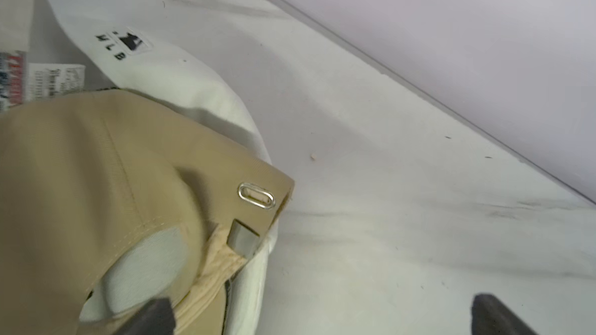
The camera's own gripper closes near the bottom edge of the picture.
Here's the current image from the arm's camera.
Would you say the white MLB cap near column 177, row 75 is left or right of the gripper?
left
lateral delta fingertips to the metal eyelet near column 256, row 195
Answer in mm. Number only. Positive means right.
-38
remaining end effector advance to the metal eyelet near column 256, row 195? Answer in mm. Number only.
100
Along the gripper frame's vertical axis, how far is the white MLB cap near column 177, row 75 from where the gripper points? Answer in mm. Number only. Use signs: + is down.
-11
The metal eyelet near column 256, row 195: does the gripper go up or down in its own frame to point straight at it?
down
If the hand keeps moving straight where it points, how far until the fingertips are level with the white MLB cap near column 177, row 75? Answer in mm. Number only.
160
